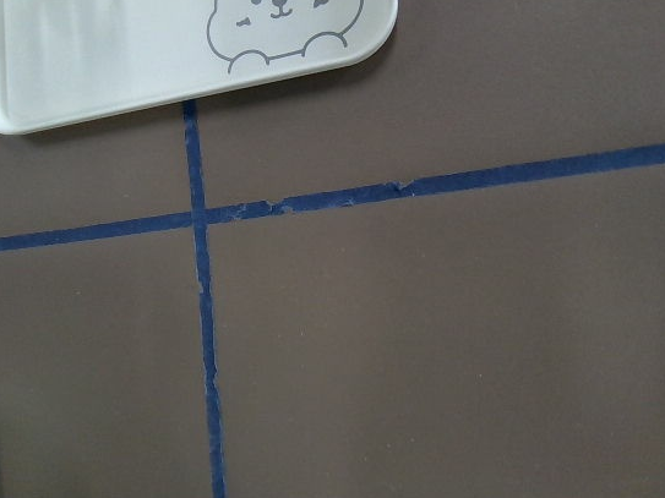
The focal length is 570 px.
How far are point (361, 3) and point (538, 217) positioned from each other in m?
0.16

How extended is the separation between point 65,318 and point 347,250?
210 mm

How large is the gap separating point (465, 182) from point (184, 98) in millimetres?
183

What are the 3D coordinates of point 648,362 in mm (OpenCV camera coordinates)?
(157, 57, 284)

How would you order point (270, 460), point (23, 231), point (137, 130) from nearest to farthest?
1. point (270, 460)
2. point (137, 130)
3. point (23, 231)

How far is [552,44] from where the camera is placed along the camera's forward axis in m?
0.30

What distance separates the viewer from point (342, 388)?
333mm

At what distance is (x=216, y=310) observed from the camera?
14.11 inches

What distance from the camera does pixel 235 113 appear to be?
356mm

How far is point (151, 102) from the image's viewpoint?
36.2cm

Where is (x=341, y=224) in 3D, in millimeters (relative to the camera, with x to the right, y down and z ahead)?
(5, -14, 334)

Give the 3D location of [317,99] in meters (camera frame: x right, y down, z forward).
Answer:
(-0.009, -0.090, 0.339)

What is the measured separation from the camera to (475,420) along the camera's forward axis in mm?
309

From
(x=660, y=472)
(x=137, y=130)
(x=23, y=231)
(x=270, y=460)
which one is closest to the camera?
(x=660, y=472)

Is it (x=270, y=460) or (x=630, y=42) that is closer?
(x=630, y=42)

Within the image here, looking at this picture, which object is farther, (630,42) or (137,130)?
(137,130)

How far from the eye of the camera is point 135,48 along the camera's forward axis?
0.38 meters

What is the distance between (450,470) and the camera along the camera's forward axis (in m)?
0.31

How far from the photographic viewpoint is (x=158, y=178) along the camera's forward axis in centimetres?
37.3

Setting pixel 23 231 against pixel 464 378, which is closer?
pixel 464 378

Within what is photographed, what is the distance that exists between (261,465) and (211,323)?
0.09 metres

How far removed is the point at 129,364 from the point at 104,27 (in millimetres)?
231

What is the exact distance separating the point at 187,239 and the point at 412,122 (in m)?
0.16
